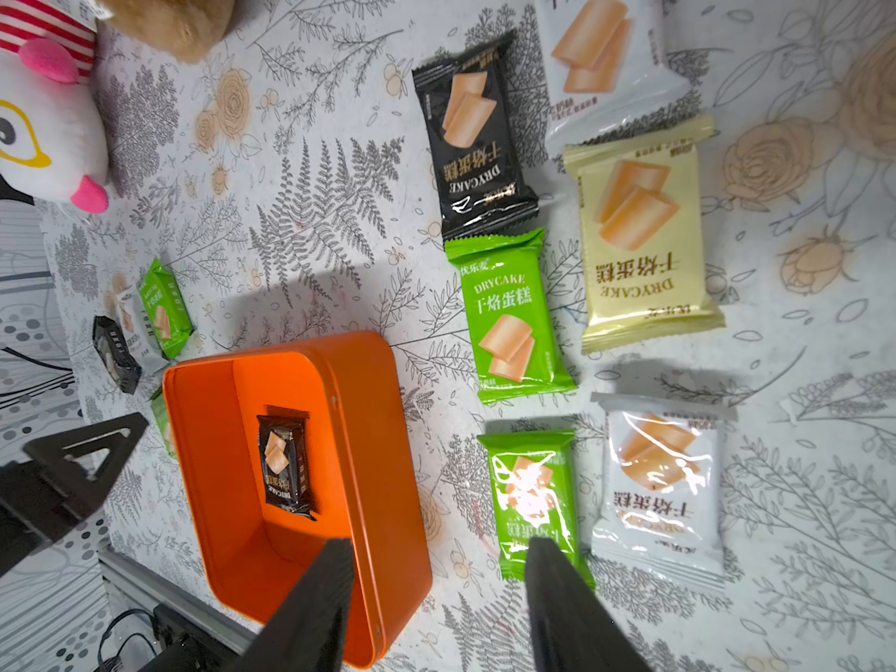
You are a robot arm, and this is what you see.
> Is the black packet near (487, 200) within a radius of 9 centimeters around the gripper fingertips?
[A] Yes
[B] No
B
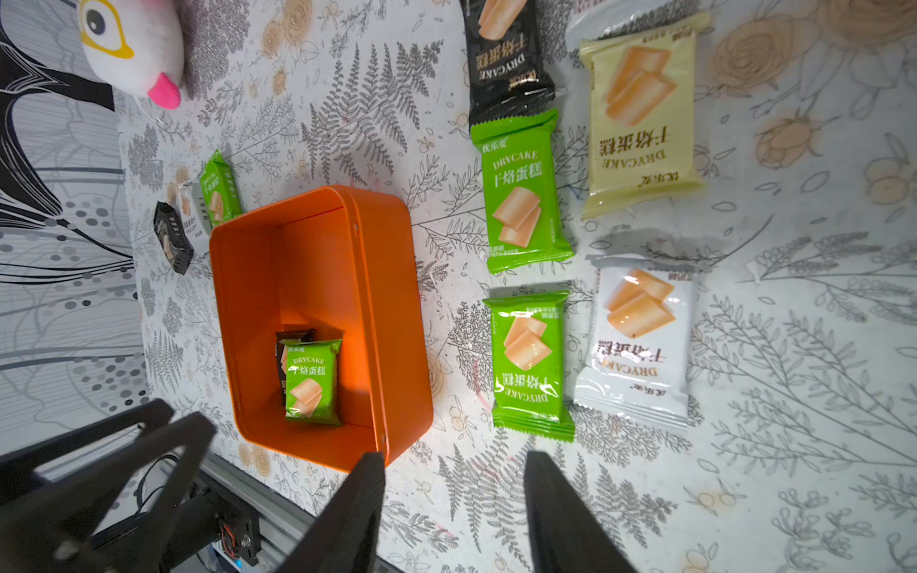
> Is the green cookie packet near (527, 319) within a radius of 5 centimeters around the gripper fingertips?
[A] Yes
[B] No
B
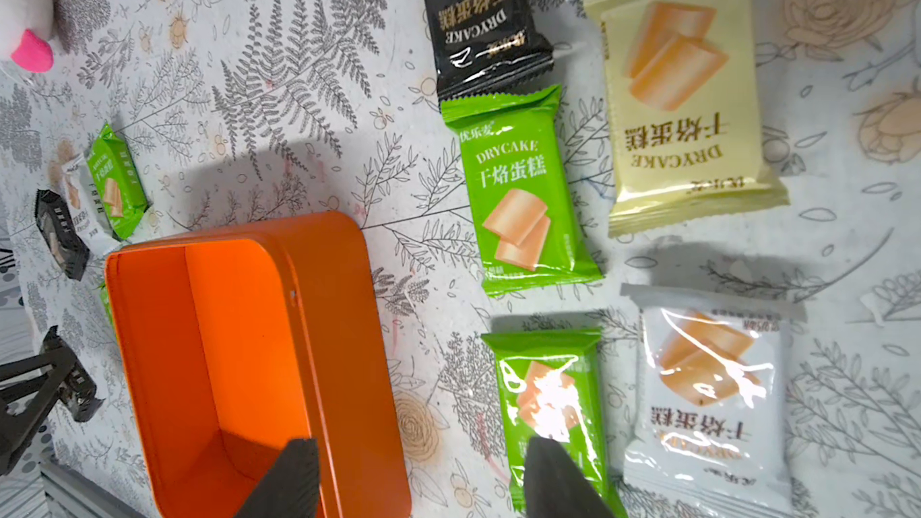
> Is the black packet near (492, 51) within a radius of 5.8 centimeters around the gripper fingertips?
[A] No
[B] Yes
A
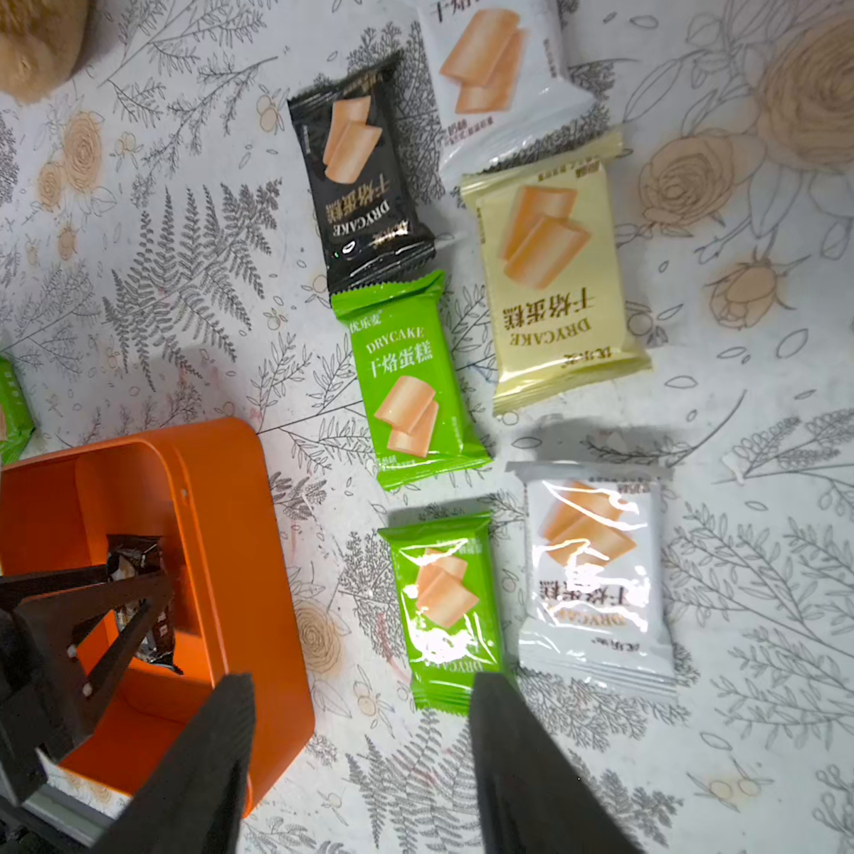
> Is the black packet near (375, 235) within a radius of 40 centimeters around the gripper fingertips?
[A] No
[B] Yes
B
